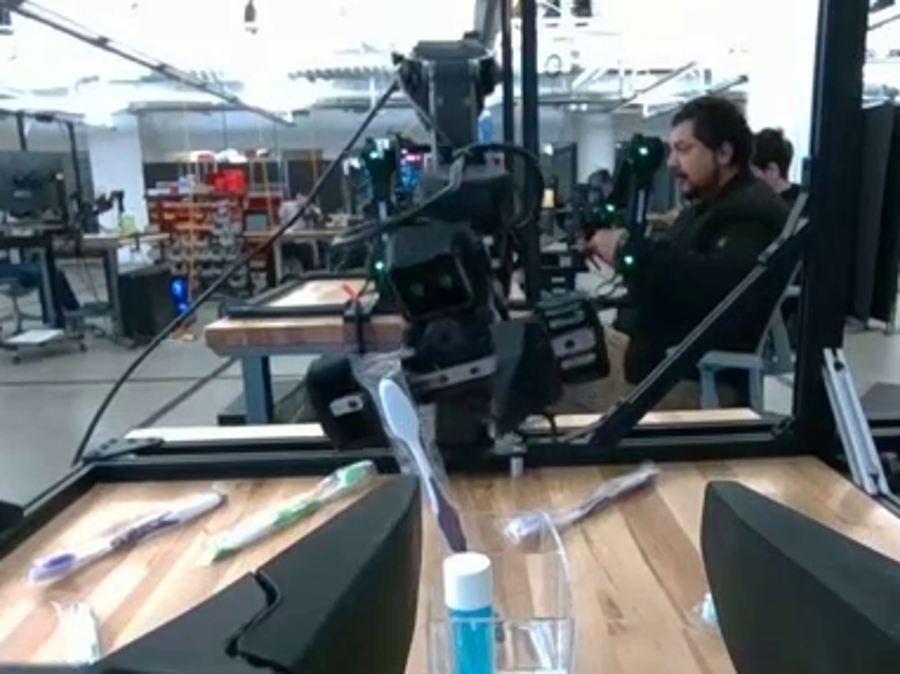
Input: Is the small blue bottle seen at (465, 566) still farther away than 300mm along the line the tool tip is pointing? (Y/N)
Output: N.
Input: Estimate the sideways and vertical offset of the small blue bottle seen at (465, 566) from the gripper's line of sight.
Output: 27mm to the left and 147mm down, then it's aligned.
